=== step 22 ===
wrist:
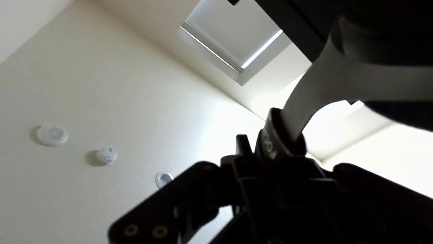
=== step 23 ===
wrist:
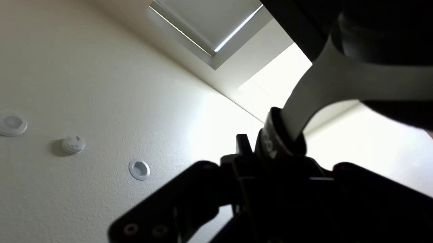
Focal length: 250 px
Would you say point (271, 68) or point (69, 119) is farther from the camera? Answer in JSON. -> {"answer": "point (271, 68)"}
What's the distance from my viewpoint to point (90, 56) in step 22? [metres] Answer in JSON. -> {"answer_m": 2.31}
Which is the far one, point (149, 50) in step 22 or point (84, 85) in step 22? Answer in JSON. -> {"answer": "point (149, 50) in step 22"}
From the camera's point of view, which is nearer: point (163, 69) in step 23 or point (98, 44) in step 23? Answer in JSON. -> {"answer": "point (98, 44) in step 23"}
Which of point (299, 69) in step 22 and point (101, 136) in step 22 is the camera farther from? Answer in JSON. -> {"answer": "point (299, 69) in step 22"}
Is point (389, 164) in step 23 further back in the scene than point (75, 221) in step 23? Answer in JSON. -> {"answer": true}
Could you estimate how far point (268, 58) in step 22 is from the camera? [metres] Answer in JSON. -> {"answer_m": 3.46}
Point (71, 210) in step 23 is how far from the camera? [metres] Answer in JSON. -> {"answer_m": 1.42}
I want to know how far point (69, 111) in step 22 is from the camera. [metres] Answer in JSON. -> {"answer_m": 1.81}
